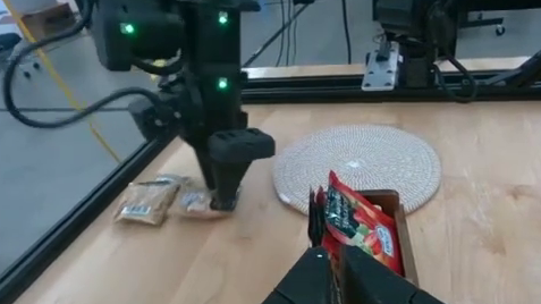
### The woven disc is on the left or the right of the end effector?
Right

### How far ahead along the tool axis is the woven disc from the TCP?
34 centimetres

